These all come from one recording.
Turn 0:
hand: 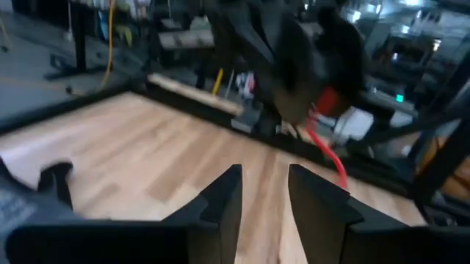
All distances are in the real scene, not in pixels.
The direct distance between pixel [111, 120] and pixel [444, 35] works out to 389.5 cm.
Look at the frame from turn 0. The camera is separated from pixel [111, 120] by 48.6 cm.
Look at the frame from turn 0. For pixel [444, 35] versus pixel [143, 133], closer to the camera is pixel [143, 133].
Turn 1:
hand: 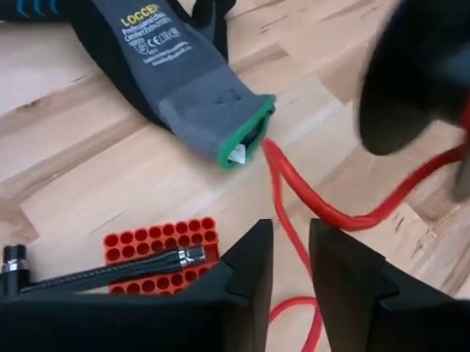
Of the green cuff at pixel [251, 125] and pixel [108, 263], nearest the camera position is pixel [108, 263].
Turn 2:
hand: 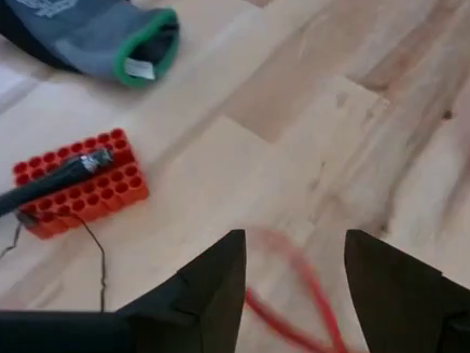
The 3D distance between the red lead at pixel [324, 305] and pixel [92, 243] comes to 12.9 cm.
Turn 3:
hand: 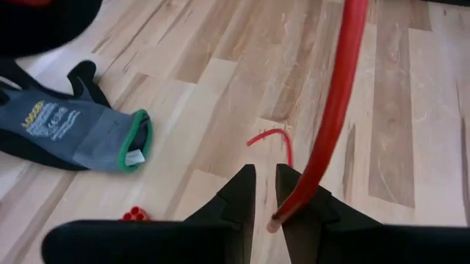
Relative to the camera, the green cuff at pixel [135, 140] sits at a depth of 25.7 cm.
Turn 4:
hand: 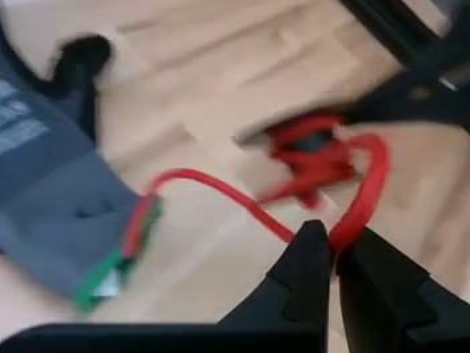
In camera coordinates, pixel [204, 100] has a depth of 33.7 cm.
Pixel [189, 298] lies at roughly 25.9 cm from the camera.
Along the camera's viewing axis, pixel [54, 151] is 25.4 cm out.
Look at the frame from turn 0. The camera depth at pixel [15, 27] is 347.3 cm.
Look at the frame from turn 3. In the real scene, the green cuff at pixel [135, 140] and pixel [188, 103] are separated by 8.0 cm, point to point.
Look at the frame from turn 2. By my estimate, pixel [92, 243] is 19.5 cm from the camera.
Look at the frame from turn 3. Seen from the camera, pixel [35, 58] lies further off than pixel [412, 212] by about 12.5 cm.
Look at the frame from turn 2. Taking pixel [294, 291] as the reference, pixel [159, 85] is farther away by 7.4 cm.
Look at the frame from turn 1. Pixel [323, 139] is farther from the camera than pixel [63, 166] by 5.0 cm.
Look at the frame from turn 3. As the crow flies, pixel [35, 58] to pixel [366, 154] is 47.2 cm.
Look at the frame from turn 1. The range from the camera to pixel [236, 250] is 7.9 cm.
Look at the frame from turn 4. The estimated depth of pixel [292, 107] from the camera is 37.2 cm.
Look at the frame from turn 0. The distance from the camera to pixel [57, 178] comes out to 29.5 cm.
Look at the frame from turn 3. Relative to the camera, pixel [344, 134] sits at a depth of 27.1 cm.
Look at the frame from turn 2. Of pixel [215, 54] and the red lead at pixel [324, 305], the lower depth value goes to the red lead at pixel [324, 305].
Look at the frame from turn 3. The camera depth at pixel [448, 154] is 25.5 cm.
